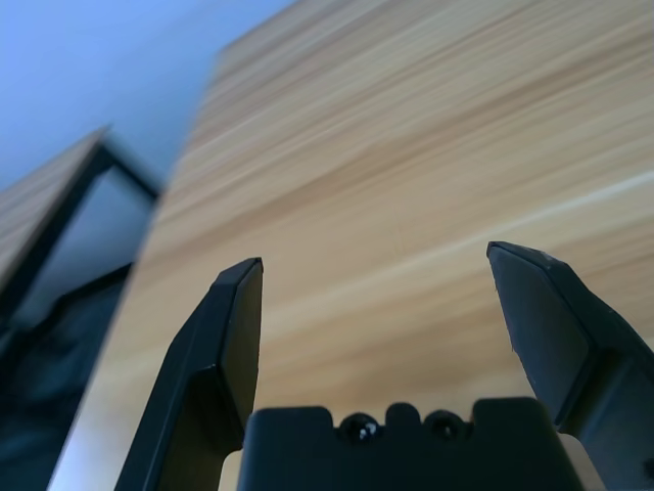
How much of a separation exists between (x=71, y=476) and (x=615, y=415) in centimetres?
37.1

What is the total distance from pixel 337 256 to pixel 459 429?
0.259m

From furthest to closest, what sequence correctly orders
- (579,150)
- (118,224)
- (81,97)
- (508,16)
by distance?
(118,224), (81,97), (508,16), (579,150)

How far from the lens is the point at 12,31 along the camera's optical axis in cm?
110.1

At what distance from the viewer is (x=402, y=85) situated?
17.63 inches

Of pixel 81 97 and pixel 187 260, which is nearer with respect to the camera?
pixel 187 260

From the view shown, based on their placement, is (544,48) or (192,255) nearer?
(544,48)

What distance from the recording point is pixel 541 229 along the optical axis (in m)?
0.244

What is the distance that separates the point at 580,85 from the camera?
310 millimetres

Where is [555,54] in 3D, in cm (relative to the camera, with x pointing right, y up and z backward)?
(19.8, 16.8, -34.9)

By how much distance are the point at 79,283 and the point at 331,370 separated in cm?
218.7

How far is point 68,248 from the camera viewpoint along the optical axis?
1.829 metres

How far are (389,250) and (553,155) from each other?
0.424 feet

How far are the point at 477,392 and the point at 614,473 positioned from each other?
0.418 feet

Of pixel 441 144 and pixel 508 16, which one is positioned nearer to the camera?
pixel 441 144

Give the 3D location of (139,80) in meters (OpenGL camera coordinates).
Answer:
(-0.564, 0.500, -1.194)

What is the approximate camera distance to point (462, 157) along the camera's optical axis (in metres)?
0.322

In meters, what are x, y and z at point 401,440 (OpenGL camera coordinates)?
(0.011, -0.028, -0.059)

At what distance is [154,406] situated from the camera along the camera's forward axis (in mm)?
72

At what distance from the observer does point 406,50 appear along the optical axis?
49.9 centimetres

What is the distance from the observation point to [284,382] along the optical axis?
0.868 ft

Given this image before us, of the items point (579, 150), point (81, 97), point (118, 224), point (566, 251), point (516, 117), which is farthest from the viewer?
point (118, 224)

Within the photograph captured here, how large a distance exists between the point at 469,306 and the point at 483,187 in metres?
0.099
